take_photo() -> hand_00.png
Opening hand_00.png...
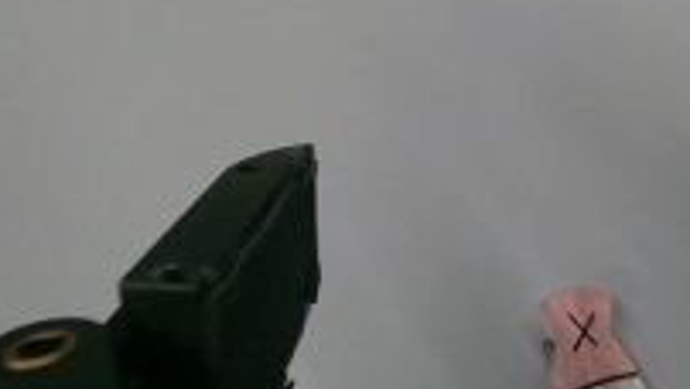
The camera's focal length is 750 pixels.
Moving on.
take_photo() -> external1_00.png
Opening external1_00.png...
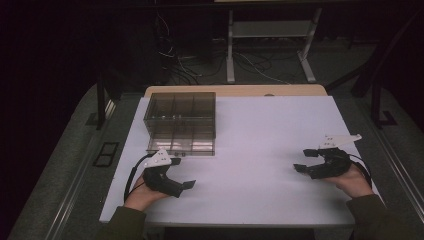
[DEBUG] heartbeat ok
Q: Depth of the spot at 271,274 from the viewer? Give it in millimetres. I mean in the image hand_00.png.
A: 84 millimeters.
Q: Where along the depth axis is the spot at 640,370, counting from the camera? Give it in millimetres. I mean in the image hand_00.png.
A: 141 millimeters.
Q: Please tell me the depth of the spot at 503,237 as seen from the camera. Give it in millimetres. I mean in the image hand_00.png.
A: 161 millimeters.
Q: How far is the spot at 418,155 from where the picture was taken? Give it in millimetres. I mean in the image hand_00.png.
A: 175 millimeters.
